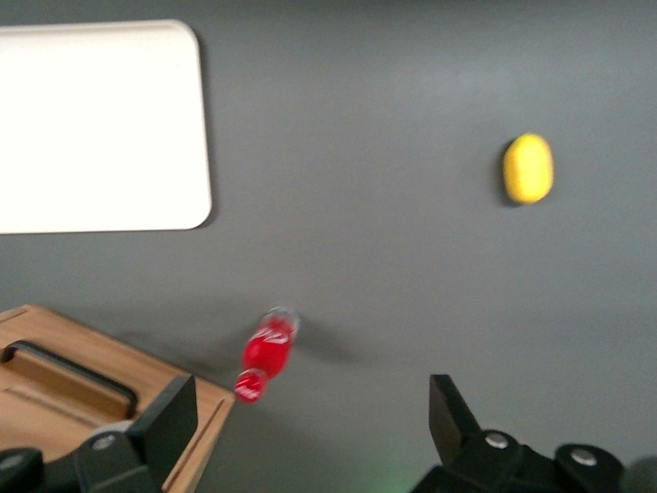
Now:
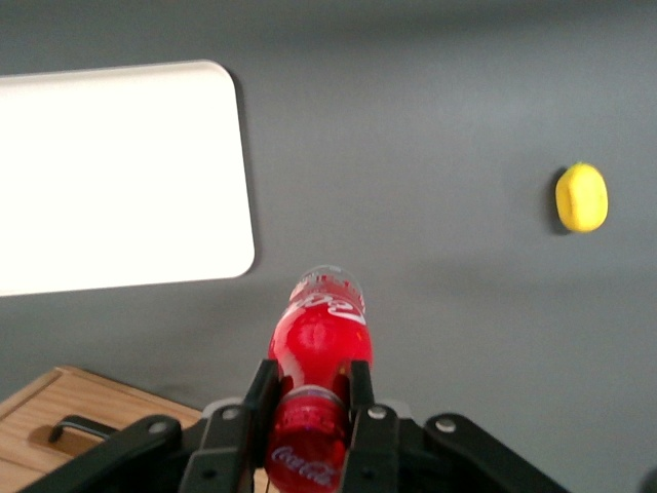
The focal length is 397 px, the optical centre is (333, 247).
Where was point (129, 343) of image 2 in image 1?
[92, 287]
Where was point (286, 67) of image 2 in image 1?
[248, 29]
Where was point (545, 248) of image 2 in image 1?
[496, 219]
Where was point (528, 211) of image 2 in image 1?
[479, 181]
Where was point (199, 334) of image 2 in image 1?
[157, 283]
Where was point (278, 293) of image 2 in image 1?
[233, 247]
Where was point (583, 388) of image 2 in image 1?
[532, 365]
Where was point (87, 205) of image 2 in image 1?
[59, 153]
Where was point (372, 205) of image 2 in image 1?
[325, 167]
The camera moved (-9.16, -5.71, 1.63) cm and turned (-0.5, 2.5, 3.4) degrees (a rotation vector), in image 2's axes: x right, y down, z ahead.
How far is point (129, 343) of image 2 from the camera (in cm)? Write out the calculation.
Match in image 1: (92, 287)
Lens distortion: small
With the camera's turn undone = (92, 287) rotated by (0.5, -2.5, -3.4) degrees = (71, 300)
Shift in x = 71 - 129 = -58 px
Pixels from centre = 71 - 333 = -262 px
Depth = (focal length × move right - pixels from centre × move ahead) / shift = (397 × (-9.16) - (-262) × 1.63) / (-58) = (-3636.52 - (-427.06)) / (-58) = -3209.46 / (-58) = 55.3 cm
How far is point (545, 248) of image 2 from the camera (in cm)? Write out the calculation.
Match in image 1: (496, 219)
Lens distortion: small
With the camera's turn undone = (496, 219) rotated by (0.5, -2.5, -3.4) degrees = (474, 207)
Shift in x = 474 - 545 = -71 px
Pixels from centre = 474 - 333 = 141 px
Depth = (focal length × move right - pixels from centre × move ahead) / shift = (397 × (-9.16) - 141 × 1.63) / (-71) = (-3636.52 - 229.83) / (-71) = -3866.35 / (-71) = 54.5 cm
